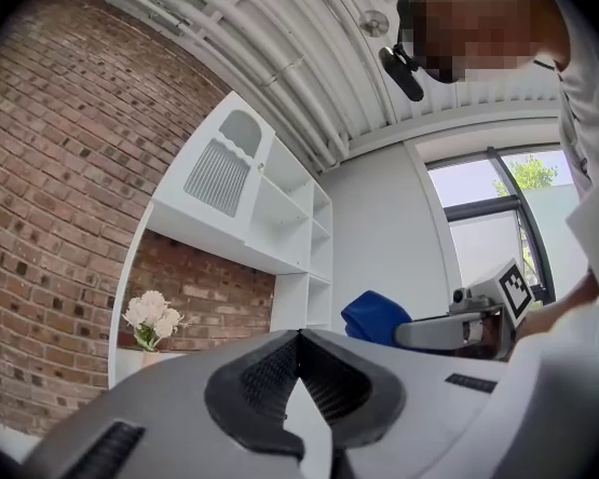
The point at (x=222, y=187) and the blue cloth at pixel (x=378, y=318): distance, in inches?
Just about 21.3 in.

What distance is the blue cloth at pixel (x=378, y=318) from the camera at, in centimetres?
Looks like 16.4 cm.

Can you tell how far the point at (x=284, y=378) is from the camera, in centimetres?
Its depth is about 7.7 cm.

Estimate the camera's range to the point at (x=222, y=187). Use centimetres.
I'd say 49.2 cm.

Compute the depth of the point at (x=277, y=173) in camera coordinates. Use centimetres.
Estimated at 102.4 cm.

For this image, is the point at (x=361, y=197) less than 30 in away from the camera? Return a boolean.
false

